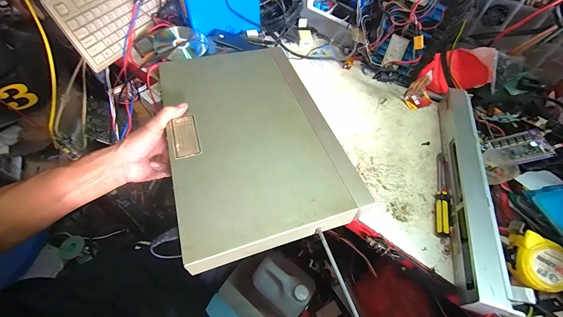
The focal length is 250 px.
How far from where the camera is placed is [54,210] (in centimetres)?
36.4

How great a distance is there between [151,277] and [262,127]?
1.092ft

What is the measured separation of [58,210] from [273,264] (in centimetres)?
54.1

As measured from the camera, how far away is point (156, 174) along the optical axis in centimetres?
43.7

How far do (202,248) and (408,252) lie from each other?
0.973 feet

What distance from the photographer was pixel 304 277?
0.804m

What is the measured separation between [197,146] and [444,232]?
403 millimetres

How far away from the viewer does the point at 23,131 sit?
0.674m

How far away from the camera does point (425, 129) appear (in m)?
0.523

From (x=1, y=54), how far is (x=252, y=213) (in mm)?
672

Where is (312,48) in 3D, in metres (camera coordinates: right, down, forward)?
(0.084, -0.295, 0.674)

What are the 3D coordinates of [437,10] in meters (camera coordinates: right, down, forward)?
(0.285, -0.271, 0.459)

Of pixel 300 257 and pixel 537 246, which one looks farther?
pixel 300 257

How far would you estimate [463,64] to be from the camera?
0.540 m

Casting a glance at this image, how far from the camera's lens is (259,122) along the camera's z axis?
439mm

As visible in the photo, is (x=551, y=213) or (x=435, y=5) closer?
(x=551, y=213)

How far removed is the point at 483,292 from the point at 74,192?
56.5 centimetres

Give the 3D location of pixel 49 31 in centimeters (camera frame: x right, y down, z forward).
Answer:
(-70.7, -38.6, 76.1)

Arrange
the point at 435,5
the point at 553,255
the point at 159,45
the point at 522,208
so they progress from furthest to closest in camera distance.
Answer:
the point at 159,45 > the point at 435,5 > the point at 522,208 > the point at 553,255

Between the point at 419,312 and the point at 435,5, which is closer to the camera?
the point at 435,5

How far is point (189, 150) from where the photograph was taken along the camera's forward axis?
0.393 meters

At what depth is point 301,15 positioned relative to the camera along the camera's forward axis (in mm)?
691

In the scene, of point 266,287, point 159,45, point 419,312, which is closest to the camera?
point 419,312
